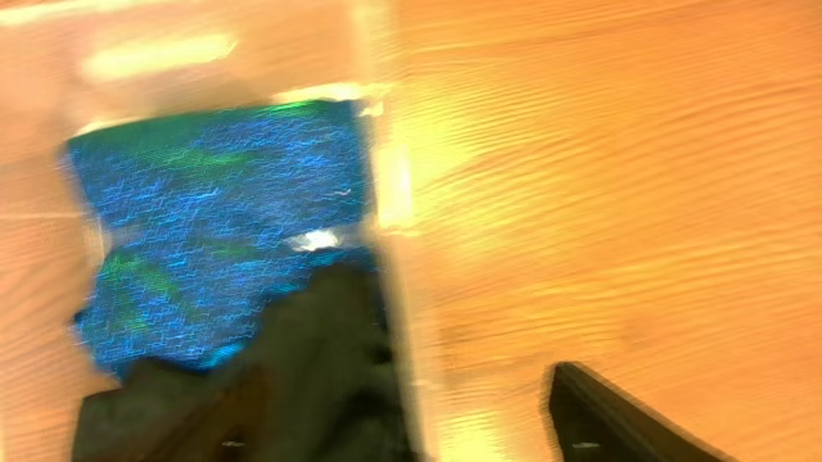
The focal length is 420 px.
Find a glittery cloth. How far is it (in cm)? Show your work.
Pixel: (209, 184)
Edge pixels: (208, 113), (231, 353)
Apparent span = √((231 − 208)² + (353 − 113)²) = 241 px
Real span ≈ 17.3 cm
Distance from the camera = focal length × real span ÷ apparent span = 420 × 17.3 ÷ 241 = 30.1 cm
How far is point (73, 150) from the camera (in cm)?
30.7
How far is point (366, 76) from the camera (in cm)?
36.1
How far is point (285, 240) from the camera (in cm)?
30.1
